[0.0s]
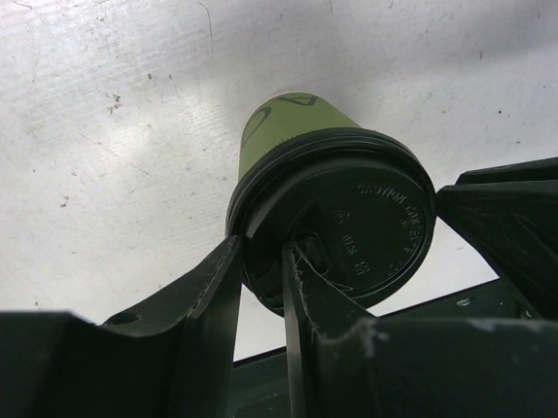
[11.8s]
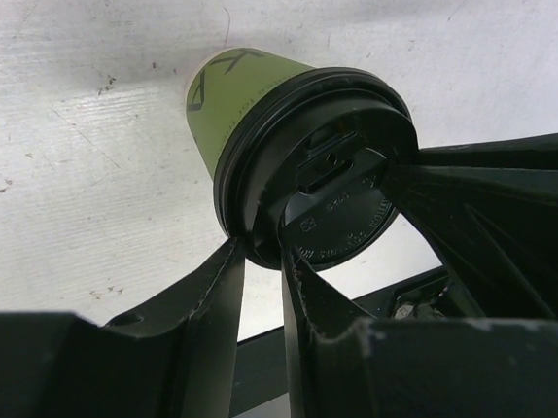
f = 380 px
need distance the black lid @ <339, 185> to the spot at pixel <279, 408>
About 44.3cm apart.
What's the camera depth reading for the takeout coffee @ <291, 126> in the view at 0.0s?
It's roughly 17.0cm from the lens.
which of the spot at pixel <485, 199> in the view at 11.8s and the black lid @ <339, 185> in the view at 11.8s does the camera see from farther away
My answer is the black lid @ <339, 185> in the view at 11.8s.
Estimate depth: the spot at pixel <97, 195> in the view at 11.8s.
Somewhere near 23.1cm.
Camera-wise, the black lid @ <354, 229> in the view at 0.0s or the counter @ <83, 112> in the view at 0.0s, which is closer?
It looks like the black lid is nearer.
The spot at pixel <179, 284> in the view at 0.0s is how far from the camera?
Looks like 9.6cm.
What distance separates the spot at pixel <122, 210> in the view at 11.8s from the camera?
It's roughly 24.4cm from the lens.
